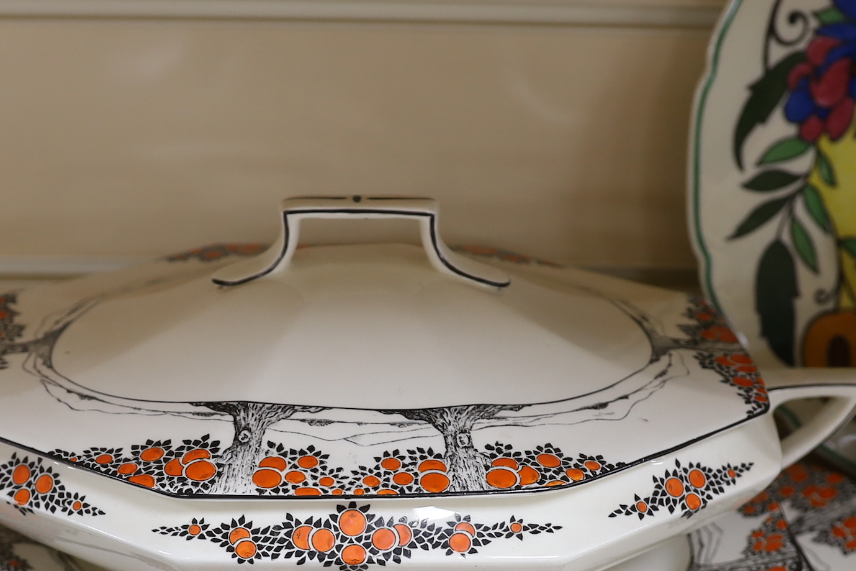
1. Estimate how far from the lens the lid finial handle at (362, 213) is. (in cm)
45.9 centimeters
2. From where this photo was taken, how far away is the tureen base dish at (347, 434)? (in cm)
42.1 centimeters
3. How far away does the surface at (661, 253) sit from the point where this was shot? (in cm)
61.2 centimeters
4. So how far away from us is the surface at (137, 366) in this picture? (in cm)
44.6 centimeters
